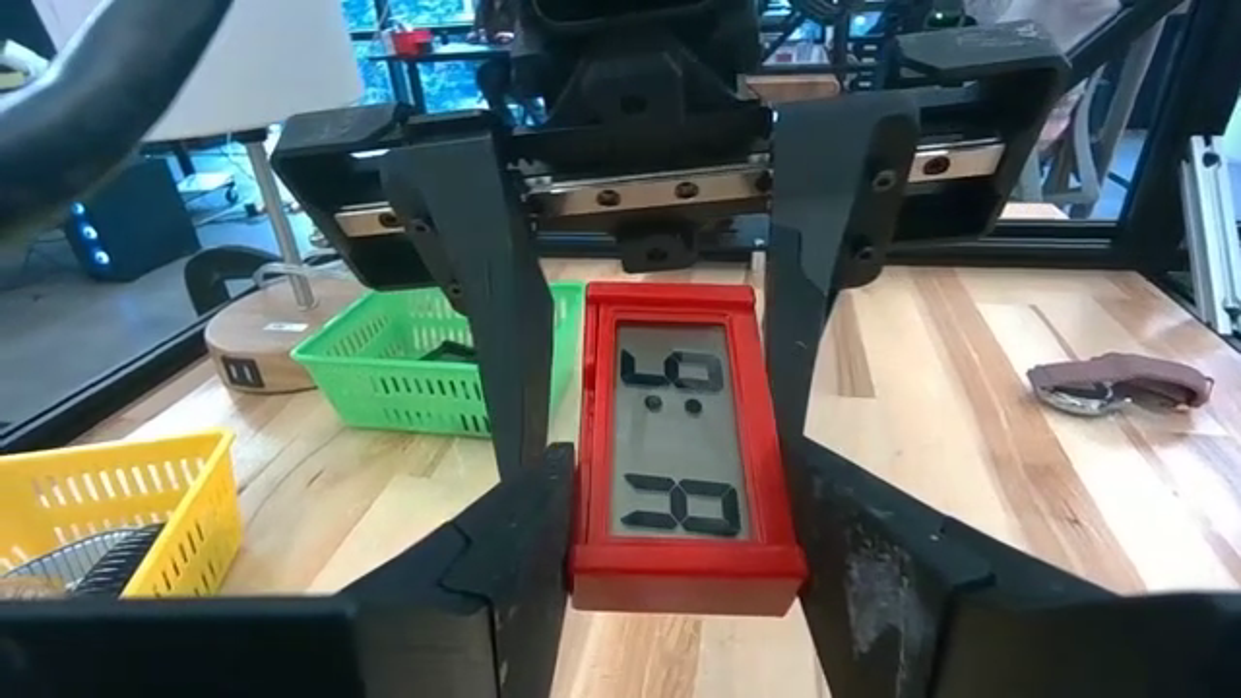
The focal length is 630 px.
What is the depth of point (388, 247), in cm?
18.5
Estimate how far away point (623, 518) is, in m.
0.097
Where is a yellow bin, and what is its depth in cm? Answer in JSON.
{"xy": [84, 491], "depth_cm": 28.8}
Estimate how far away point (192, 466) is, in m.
0.291
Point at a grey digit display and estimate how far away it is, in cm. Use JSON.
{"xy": [679, 475], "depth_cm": 10.2}
